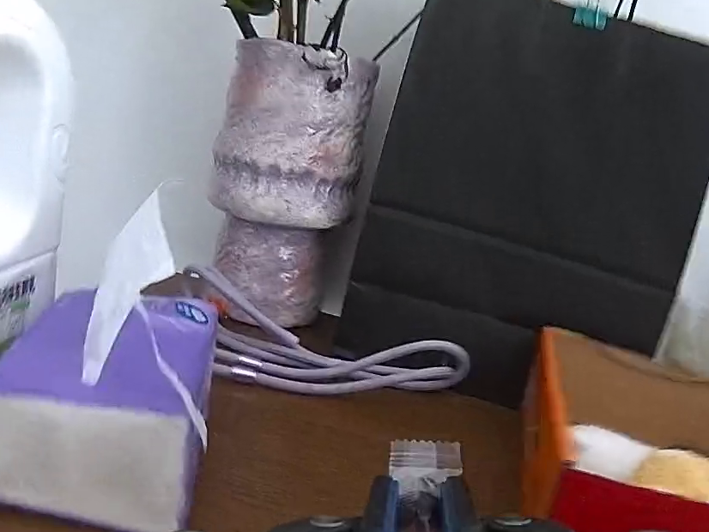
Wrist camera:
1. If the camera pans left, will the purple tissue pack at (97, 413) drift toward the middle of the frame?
yes
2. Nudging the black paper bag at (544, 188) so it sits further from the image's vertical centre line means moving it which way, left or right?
right
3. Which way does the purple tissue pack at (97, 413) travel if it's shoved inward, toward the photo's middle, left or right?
right
